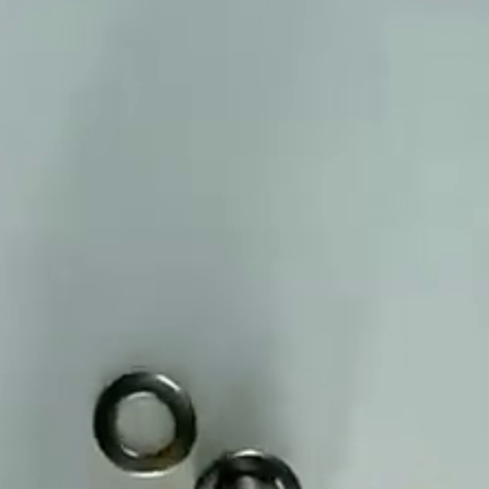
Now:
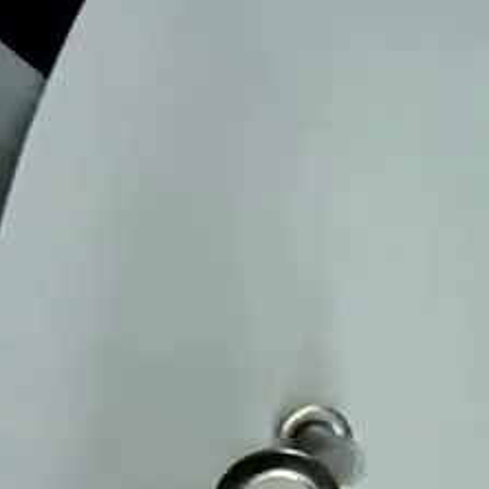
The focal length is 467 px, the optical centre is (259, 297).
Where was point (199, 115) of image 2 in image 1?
[121, 42]
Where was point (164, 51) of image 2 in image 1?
out of view
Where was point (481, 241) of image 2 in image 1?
[487, 228]
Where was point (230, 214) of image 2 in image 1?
[147, 172]
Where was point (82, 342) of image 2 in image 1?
out of view
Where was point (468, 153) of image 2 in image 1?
[473, 114]
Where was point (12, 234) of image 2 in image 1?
out of view
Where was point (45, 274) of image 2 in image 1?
out of view
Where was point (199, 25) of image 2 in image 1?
out of view
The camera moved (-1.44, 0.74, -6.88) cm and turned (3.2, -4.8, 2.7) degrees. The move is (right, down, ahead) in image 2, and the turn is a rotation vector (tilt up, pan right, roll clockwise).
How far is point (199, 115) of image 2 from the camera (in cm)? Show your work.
Same point in image 1: (121, 42)
Lens distortion: too large to triangulate
Depth by eye ≈ 25.1 cm
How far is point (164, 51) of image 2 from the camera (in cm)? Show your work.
Same point in image 1: out of view, so can't triangulate
Depth by eye ≈ 25.9 cm
